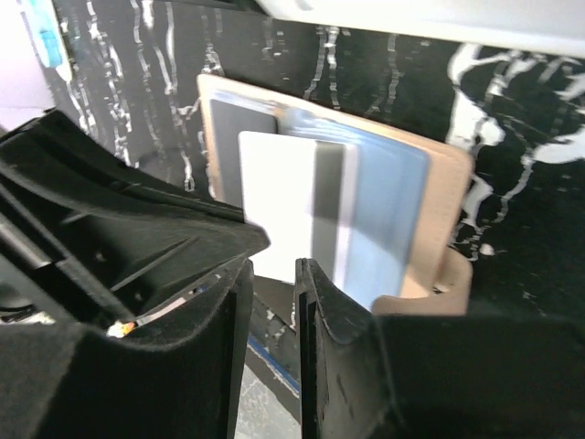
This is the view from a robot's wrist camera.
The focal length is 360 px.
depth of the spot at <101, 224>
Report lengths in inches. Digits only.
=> 6.5
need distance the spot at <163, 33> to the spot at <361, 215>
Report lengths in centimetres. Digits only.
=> 18.1
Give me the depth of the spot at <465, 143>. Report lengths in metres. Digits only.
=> 0.121
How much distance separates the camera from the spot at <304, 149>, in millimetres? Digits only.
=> 156
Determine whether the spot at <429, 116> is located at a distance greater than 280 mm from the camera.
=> No.
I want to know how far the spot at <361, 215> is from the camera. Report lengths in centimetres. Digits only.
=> 15.7
